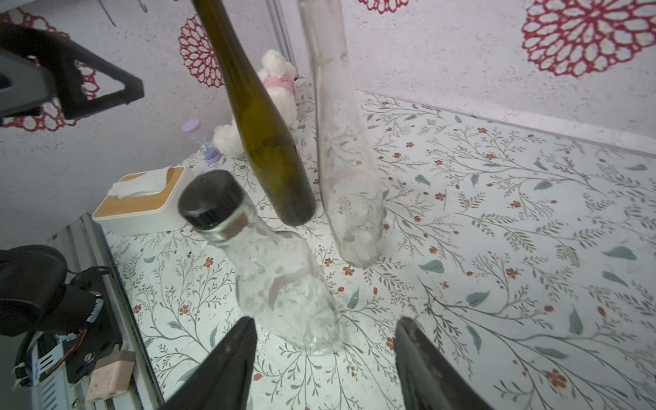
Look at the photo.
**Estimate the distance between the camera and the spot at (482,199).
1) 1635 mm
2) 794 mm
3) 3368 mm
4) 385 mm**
4

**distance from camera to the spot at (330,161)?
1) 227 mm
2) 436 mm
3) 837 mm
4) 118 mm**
1

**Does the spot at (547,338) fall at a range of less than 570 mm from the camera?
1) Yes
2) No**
1

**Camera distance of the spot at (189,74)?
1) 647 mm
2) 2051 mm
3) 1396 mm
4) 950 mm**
1

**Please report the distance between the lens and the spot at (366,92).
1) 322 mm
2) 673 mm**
2

